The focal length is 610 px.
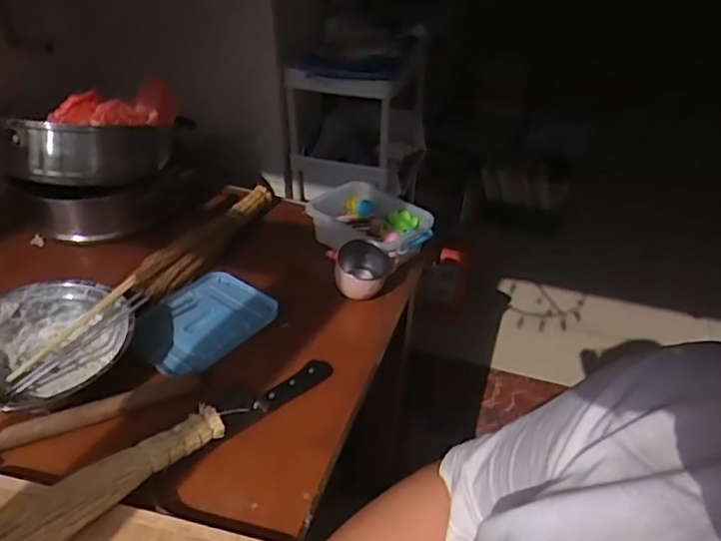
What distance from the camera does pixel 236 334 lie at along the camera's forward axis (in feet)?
2.939

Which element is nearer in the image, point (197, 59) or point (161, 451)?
point (161, 451)

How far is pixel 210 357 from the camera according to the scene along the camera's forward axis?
33.48 inches

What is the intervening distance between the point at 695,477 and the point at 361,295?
0.721 meters

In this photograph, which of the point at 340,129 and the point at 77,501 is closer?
the point at 77,501

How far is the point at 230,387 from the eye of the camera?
2.611ft

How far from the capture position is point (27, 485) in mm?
665

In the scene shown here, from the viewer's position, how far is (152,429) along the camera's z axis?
2.505 ft

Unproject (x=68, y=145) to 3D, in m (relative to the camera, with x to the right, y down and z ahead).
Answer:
(-0.459, -0.197, 0.962)

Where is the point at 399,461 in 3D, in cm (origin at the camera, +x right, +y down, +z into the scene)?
(9.4, 45.7, 146.0)

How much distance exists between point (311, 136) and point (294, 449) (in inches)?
39.51

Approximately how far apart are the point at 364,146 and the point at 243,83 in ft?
1.589

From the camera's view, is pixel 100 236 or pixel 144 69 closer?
pixel 100 236

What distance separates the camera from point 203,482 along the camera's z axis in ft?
2.283

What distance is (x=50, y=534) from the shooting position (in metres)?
0.581

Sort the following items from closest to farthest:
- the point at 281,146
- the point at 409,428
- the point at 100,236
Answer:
the point at 100,236 < the point at 281,146 < the point at 409,428

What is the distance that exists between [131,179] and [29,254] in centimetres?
21.7

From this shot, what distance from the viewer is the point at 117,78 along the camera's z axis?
1221 mm

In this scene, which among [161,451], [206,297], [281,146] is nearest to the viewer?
[161,451]

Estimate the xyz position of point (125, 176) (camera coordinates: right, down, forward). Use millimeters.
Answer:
(-396, -159, 1029)

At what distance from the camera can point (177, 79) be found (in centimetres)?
121.7

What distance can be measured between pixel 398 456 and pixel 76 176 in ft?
3.103

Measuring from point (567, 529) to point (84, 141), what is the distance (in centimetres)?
93.6
